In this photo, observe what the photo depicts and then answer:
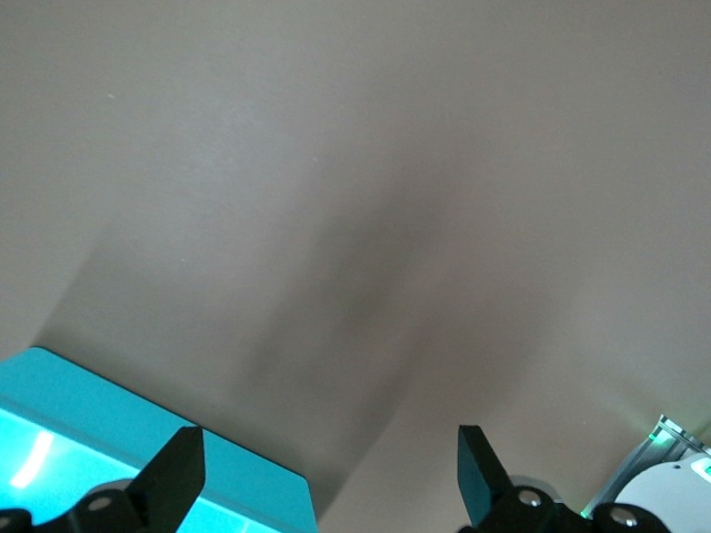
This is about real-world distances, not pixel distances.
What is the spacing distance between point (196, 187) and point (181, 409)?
216 mm

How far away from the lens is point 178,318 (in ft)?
1.316

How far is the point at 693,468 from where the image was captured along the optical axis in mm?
526

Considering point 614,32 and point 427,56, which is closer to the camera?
point 427,56

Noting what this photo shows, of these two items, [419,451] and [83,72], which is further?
[419,451]

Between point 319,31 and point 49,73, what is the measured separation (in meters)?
0.221

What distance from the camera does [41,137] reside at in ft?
1.150

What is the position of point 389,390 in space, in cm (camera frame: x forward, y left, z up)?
(45.5, -3.2, -12.6)

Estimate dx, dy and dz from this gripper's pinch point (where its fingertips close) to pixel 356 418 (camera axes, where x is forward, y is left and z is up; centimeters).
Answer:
(29.1, -0.7, -9.3)

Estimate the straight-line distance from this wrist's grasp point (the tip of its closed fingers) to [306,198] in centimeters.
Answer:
27.0

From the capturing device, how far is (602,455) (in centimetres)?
52.6

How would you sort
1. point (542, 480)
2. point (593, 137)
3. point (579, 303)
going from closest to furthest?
point (593, 137) → point (579, 303) → point (542, 480)

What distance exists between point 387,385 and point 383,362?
0.089ft

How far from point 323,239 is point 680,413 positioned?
0.498m

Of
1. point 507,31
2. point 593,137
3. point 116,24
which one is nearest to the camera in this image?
point 116,24

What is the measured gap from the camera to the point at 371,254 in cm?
42.0

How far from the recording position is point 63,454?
0.409m

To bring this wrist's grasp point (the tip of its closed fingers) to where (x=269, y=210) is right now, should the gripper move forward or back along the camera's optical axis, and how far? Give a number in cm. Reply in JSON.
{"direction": "forward", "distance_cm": 23.0}

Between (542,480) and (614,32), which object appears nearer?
(614,32)

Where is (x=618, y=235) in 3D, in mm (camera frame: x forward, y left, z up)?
(463, -281, 38)

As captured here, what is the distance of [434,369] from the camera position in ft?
1.504

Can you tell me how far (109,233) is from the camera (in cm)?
37.5

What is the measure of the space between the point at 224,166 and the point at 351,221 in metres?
0.124

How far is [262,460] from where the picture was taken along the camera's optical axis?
444 mm

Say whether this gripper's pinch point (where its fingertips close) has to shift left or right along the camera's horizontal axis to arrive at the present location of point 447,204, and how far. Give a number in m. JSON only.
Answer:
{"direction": "right", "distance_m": 0.097}

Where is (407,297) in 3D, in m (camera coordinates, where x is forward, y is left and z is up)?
(0.435, -0.049, -0.026)

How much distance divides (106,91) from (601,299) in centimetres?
52.6
